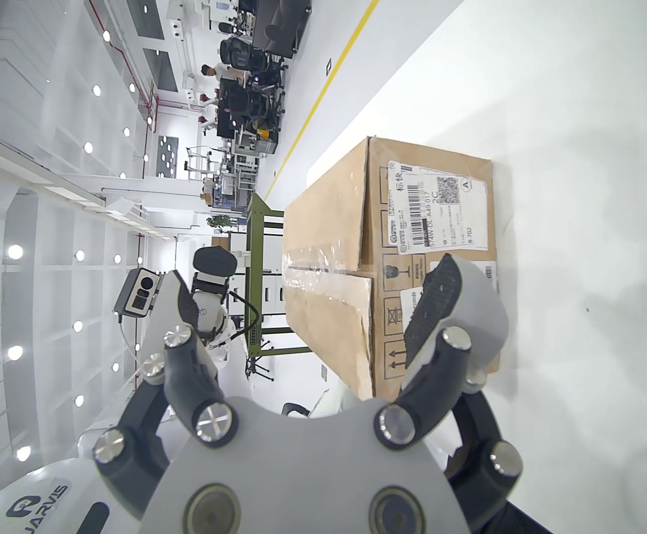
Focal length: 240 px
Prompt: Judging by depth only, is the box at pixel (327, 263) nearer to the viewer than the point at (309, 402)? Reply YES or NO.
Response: YES

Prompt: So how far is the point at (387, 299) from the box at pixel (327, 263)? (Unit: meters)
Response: about 0.099 m

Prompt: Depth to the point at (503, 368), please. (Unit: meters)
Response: about 0.247 m

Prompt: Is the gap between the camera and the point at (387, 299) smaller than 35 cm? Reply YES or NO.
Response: YES

